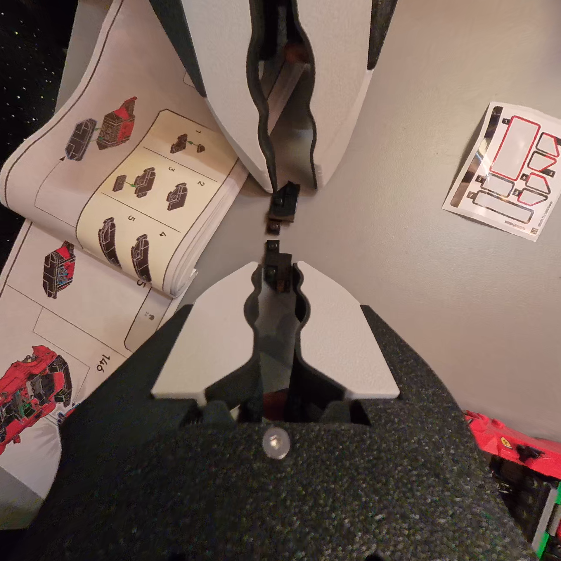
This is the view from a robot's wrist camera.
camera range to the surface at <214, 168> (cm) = 14.5
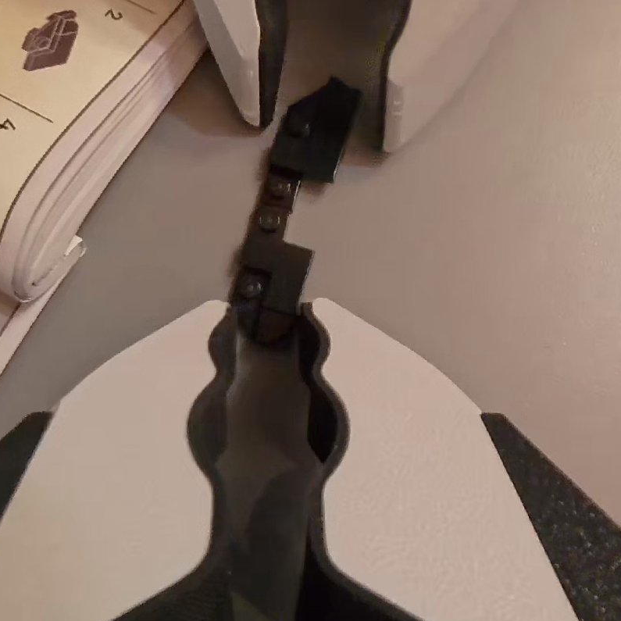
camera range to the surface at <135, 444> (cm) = 8.6
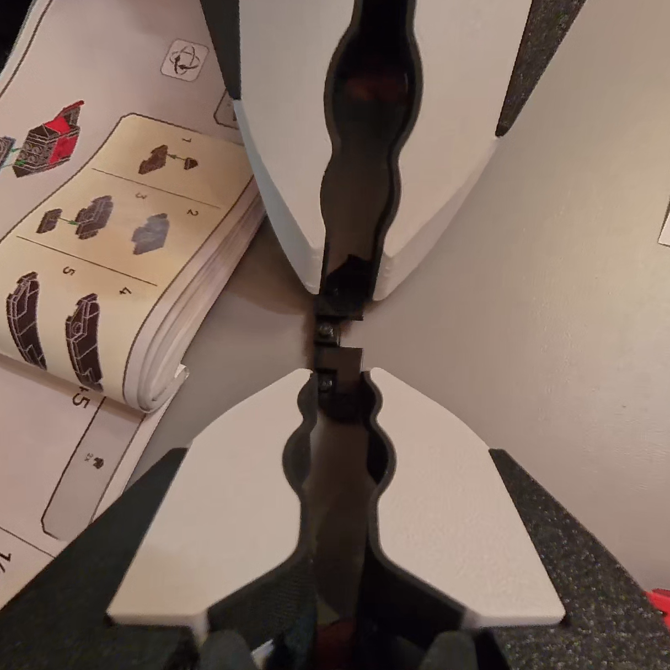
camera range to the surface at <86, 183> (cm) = 17.1
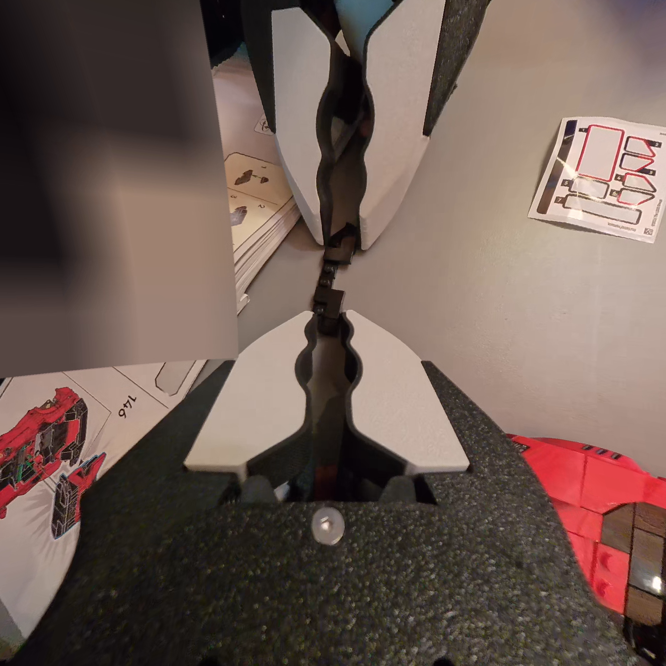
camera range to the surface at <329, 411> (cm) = 13.7
